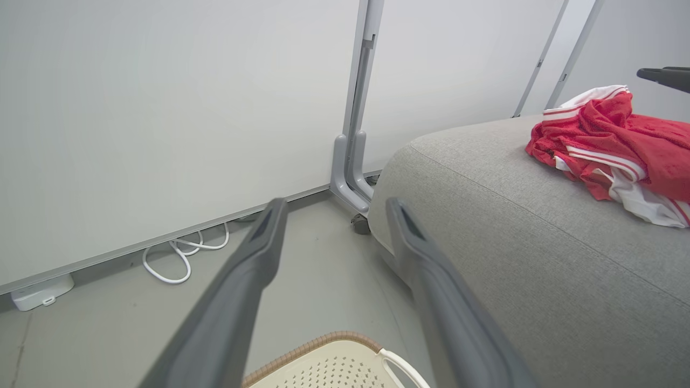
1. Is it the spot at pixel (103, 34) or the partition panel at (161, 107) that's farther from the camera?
The partition panel at (161, 107)
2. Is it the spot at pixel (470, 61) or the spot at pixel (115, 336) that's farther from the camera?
The spot at pixel (470, 61)
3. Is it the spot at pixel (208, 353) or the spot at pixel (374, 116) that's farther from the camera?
The spot at pixel (374, 116)
